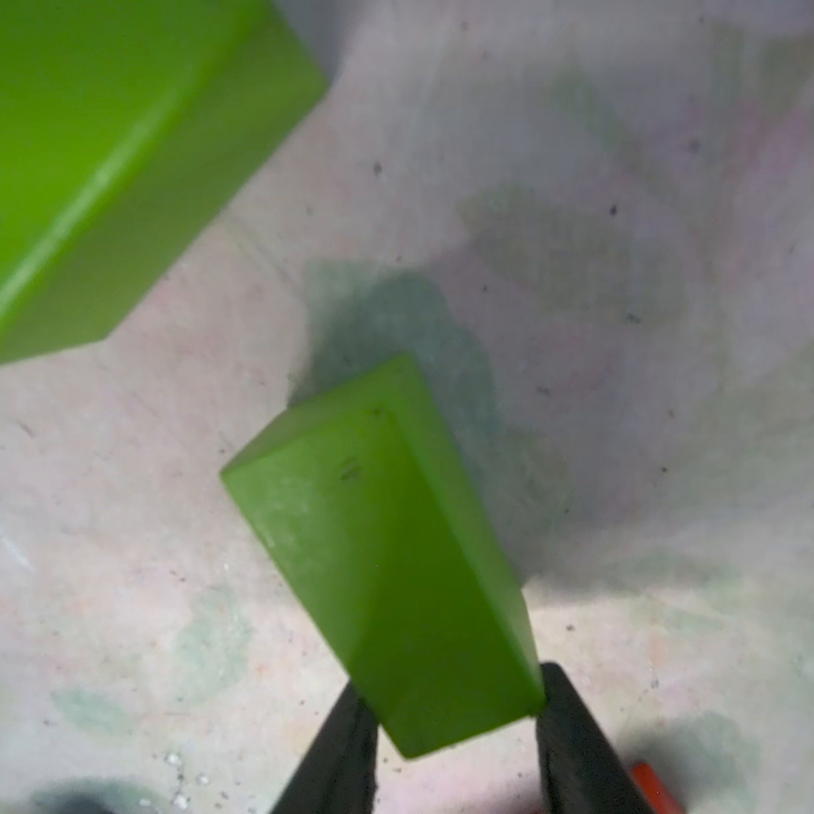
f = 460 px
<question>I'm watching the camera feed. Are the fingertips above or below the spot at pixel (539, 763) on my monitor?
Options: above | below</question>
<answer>above</answer>
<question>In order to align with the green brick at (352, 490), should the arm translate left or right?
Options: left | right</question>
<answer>left</answer>
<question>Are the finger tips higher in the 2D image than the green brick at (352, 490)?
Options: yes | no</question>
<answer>no</answer>
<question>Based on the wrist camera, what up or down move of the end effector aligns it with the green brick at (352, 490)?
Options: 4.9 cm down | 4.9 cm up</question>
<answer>4.9 cm up</answer>
